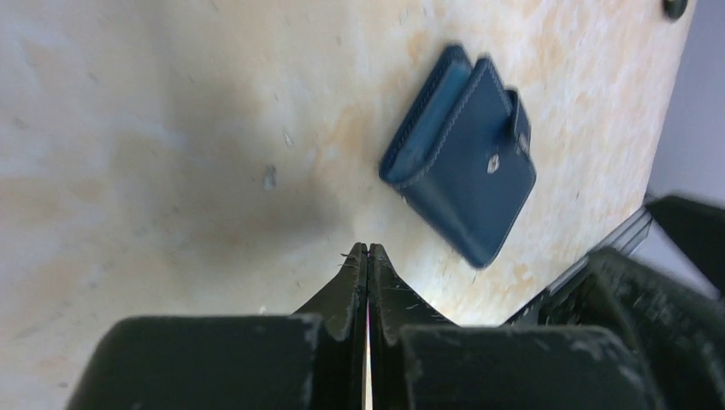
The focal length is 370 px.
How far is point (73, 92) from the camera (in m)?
0.088
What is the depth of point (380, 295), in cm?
9.2
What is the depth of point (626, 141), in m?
0.404
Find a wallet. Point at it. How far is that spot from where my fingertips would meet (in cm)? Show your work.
Where the fingertips would meet: pixel (368, 253), depth ≈ 14.9 cm
Wallet: pixel (456, 166), depth ≈ 16.8 cm
Ahead = object depth - fingertip depth = 16.8 - 14.9 = 1.9 cm
Right of the fingertips ≈ 4.0 cm
Down from the fingertips ≈ -3.7 cm
Distance = sqrt(ahead^2 + right^2 + down^2) = sqrt(1.9^2 + 4.0^2 + (-3.7)^2) = 5.8 cm
